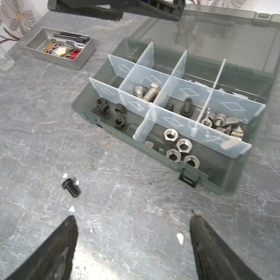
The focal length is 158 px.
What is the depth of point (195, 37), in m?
0.386
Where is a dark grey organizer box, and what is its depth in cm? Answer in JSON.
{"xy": [87, 106], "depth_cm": 33.4}
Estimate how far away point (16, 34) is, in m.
0.579
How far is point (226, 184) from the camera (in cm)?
23.5
